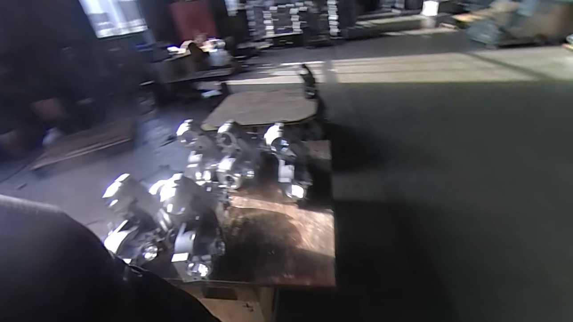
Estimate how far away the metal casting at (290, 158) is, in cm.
124.0
